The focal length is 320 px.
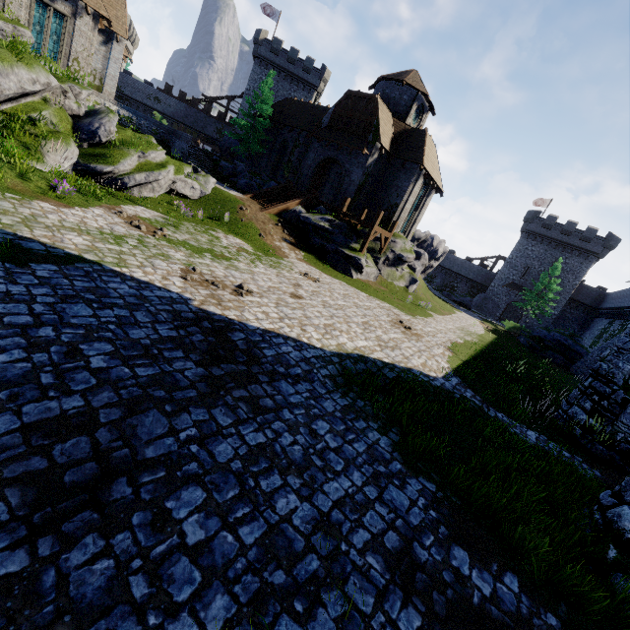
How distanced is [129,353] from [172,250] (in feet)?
21.4

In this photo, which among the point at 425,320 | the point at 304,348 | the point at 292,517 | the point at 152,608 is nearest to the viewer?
the point at 152,608

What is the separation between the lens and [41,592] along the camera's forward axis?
2.50 metres

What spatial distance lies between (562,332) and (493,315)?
59.1 feet

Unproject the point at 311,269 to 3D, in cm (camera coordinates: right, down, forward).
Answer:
(-21, -275, 1889)

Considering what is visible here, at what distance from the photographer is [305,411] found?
6.00 m

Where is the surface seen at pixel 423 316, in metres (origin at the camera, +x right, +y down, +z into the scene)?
(7.17, 0.10, 20.77)

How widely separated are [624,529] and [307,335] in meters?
7.34

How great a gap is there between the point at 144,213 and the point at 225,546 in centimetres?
1415

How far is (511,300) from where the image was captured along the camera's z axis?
49.8 m

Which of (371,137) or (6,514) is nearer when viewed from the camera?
(6,514)

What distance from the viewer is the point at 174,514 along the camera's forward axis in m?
3.39

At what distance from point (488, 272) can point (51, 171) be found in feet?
191

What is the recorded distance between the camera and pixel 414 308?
73.0 feet

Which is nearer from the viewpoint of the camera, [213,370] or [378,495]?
[378,495]

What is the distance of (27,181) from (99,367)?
952cm

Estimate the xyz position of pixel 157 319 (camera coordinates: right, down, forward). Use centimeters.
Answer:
(-313, 9, 624)

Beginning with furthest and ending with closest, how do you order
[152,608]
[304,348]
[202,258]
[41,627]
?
[202,258] → [304,348] → [152,608] → [41,627]

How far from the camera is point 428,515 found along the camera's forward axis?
199 inches

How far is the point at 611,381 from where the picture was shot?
1143 cm

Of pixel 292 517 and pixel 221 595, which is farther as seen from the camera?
pixel 292 517

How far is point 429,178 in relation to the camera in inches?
1094

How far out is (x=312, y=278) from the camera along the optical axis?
16.5 meters
